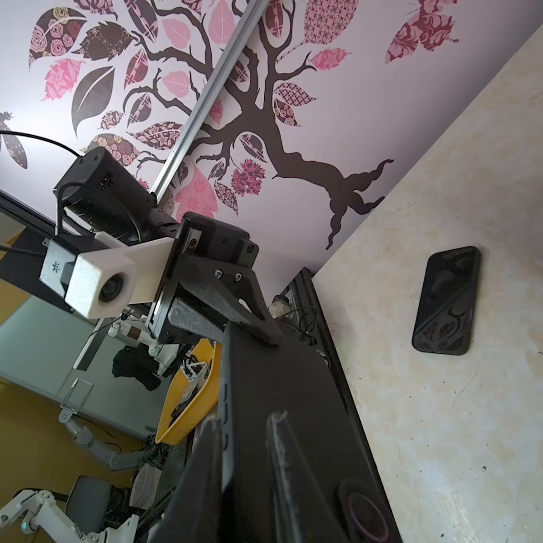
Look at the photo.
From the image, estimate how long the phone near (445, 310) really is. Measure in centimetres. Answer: 15.2 centimetres
